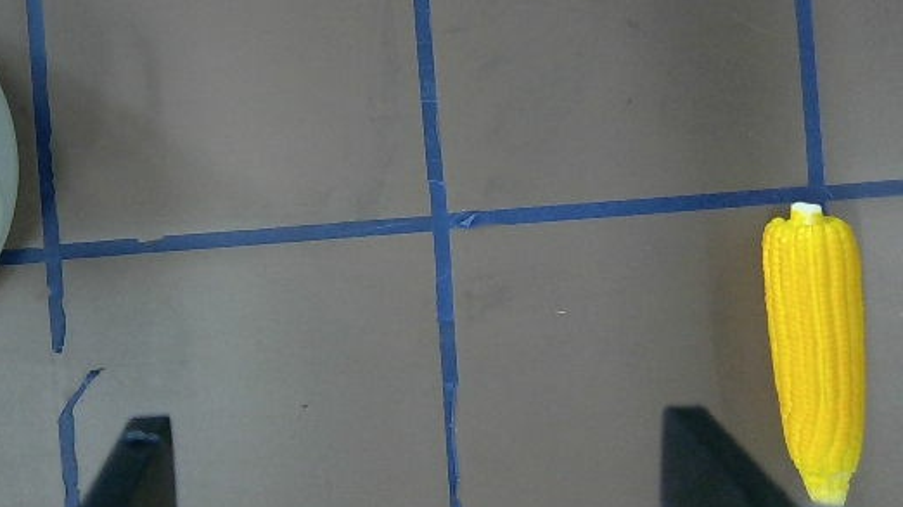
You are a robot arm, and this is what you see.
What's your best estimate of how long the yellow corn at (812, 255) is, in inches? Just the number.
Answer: 7.1
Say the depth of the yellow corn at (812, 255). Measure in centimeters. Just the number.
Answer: 46.2
